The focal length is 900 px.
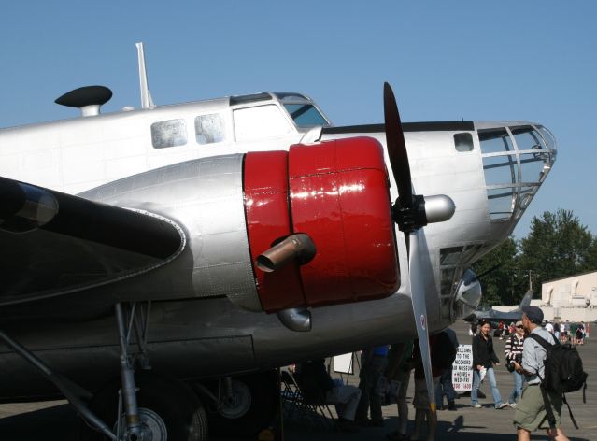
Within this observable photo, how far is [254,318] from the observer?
8.50 metres

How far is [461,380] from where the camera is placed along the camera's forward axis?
55.4 feet

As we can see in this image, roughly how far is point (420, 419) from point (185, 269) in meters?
4.50

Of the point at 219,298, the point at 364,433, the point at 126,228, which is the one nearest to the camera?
the point at 126,228

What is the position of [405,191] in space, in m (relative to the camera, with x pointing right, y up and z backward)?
(0.88, 0.24, -7.41)

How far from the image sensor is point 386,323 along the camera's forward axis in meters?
8.58

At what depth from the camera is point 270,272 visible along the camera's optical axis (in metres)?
6.96

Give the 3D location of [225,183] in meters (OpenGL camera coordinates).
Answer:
(-0.58, 0.30, -7.18)

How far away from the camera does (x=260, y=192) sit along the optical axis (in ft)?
23.2

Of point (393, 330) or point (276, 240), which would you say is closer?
point (276, 240)

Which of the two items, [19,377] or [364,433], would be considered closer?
[19,377]

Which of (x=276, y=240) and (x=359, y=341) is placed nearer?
(x=276, y=240)

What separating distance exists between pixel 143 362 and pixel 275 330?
144cm

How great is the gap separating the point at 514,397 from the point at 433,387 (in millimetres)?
8290

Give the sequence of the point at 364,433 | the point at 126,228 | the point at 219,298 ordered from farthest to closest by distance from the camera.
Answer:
1. the point at 364,433
2. the point at 219,298
3. the point at 126,228

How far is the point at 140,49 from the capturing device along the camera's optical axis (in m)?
11.4

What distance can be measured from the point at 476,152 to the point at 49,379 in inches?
171

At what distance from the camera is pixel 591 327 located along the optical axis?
75.9 metres

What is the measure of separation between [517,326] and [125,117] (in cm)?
936

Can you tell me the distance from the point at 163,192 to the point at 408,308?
105 inches

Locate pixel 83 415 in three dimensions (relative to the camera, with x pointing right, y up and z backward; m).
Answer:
(-1.75, -1.58, -7.30)

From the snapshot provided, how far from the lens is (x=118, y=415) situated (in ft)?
23.8

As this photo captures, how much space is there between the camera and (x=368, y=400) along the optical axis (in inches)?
482
